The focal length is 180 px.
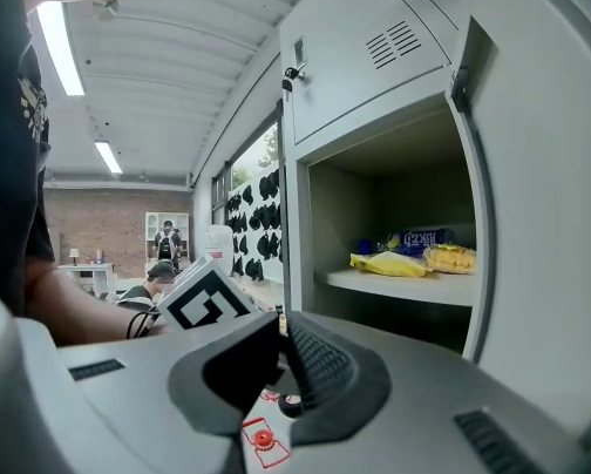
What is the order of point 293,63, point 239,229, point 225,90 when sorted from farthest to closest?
1. point 239,229
2. point 225,90
3. point 293,63

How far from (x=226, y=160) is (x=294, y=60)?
302.0 cm

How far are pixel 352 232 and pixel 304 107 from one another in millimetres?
305

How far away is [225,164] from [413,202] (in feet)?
10.441

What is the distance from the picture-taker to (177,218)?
152.39 inches

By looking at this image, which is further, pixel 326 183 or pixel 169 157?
pixel 169 157

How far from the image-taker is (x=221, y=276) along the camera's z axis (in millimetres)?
141

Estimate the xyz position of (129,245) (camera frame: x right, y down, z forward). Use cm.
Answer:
(-385.3, 28.8, 317.3)

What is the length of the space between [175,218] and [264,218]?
327.9 centimetres

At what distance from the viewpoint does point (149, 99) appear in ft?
4.435

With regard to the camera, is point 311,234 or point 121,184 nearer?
point 311,234

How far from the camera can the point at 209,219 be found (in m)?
3.755

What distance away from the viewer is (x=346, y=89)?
0.671ft

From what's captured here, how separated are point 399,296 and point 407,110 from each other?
0.779 ft

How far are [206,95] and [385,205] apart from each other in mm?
2308

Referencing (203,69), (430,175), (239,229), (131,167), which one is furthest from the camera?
(131,167)

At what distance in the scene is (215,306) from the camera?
0.135m

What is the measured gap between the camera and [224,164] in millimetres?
2938

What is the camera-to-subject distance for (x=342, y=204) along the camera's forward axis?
16.24 inches

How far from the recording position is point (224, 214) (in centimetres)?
294.0

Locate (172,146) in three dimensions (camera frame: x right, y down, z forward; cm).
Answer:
(-219.3, -160.9, 251.0)

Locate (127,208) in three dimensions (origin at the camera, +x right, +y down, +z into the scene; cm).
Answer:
(-397.2, -60.5, 313.5)

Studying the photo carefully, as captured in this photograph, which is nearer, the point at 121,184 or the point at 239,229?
the point at 239,229
